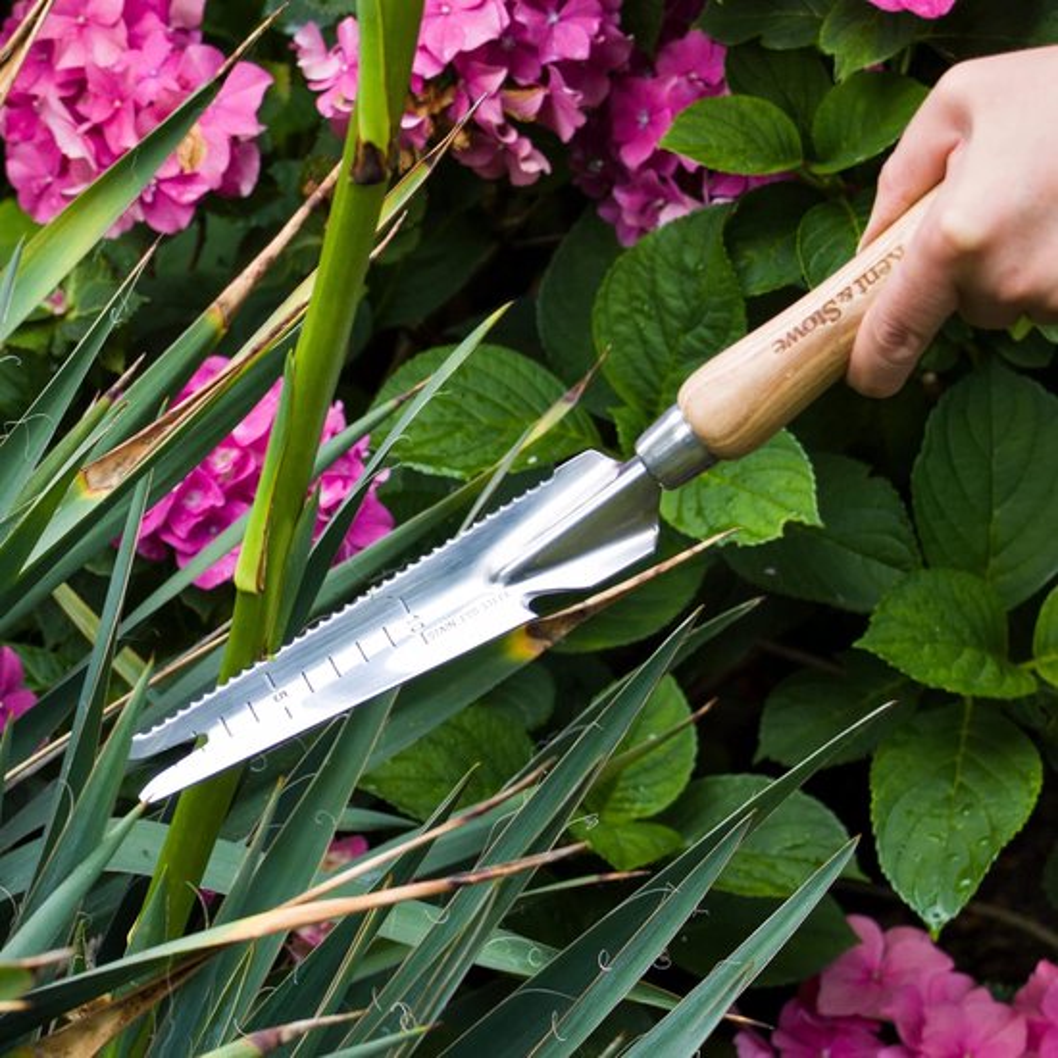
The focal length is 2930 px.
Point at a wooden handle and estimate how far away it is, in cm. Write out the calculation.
Pixel: (791, 352)
Edge pixels: (701, 439), (933, 193)
Size in the image = √((933 - 701)² + (439 - 193)²) = 338 px
Actual size ≈ 10.7 cm
Depth = focal length × actual size / size in the image = 2930 × 10.7 / 338 = 92.8 cm
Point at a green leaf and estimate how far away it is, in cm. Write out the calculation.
Pixel: (666, 314)
Edge pixels: (622, 435), (710, 208)
Size in the image = √((710 - 622)² + (435 - 208)²) = 243 px
Actual size ≈ 9.8 cm
Depth = focal length × actual size / size in the image = 2930 × 9.8 / 243 = 118.2 cm
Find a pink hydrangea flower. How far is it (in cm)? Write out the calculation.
Pixel: (239, 485)
Edge pixels: (145, 514), (362, 466)
Size in the image = √((362 - 145)² + (514 - 466)²) = 222 px
Actual size ≈ 8.6 cm
Depth = focal length × actual size / size in the image = 2930 × 8.6 / 222 = 113.5 cm
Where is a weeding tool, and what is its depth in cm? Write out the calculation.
Pixel: (531, 535)
Edge pixels: (145, 801), (924, 206)
Size in the image = √((924 - 145)² + (801 - 206)²) = 980 px
Actual size ≈ 30.7 cm
Depth = focal length × actual size / size in the image = 2930 × 30.7 / 980 = 91.8 cm
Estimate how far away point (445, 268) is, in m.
1.353
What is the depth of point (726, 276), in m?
1.167
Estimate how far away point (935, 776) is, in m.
1.154
